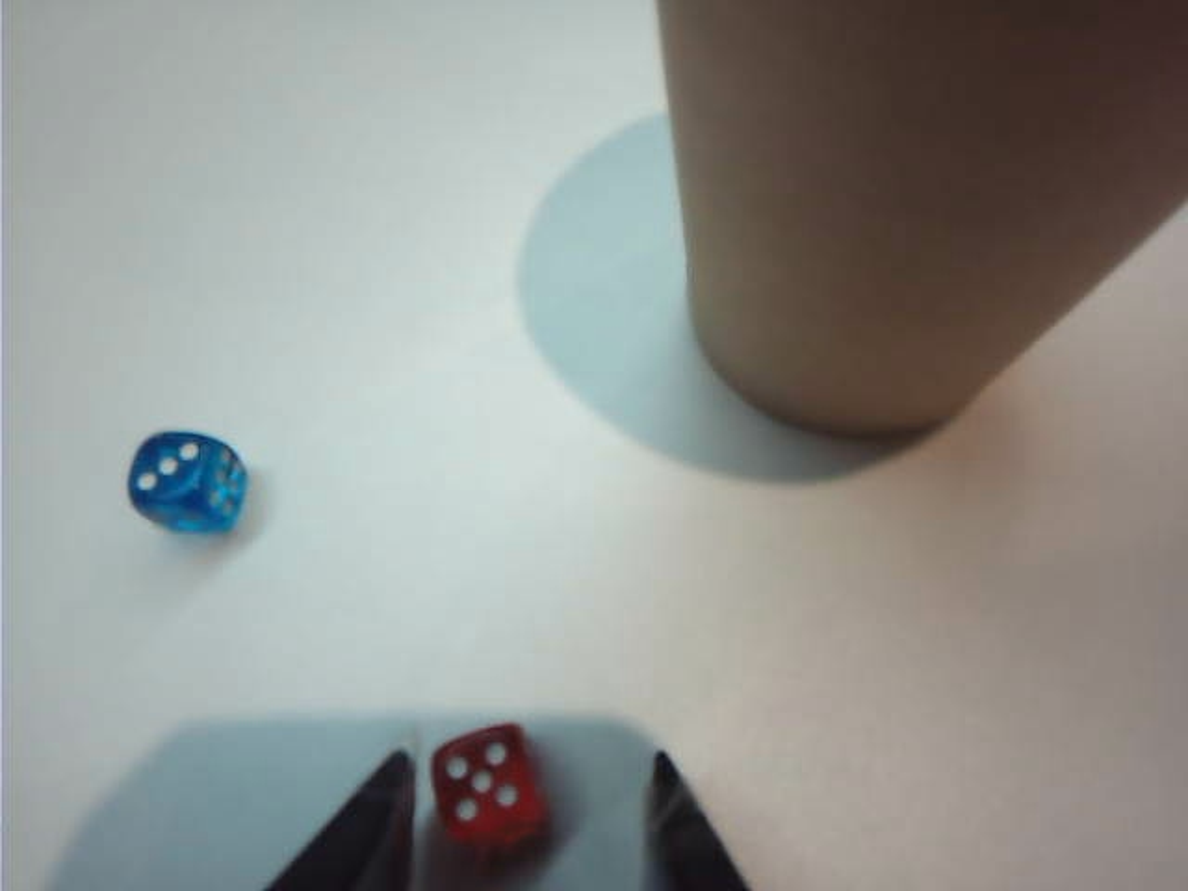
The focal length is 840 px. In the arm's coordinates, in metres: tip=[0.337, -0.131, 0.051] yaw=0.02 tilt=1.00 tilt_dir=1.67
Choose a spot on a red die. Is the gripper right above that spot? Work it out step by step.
Red die: pixel (489, 786)
Where the gripper would land: (539, 792)
Offset right in the picture ≈ -0.006 m
Offset up in the picture ≈ 0.001 m
Picture right, in the arm's axes = (cos(yaw), sin(yaw)) = (cos(0.02), sin(0.02)) = (1.000, 0.020)
Picture up, in the arm's axes = (-sin(yaw), cos(yaw)) = (-0.020, 1.000)
Move = offset right × picture right + offset up × picture up = -0.006 × (1.000, 0.020) + 0.001 × (-0.020, 1.000) = (-0.006, 0.001) m
Goal = tip + move = (0.337, -0.131) + (-0.006, 0.001) = (0.331, -0.130) m
Length of the move = √((-0.006)² + 0.001²) = 0.006 m
Lined up (within 0.02 m)? 0.006 < 0.02, so yes
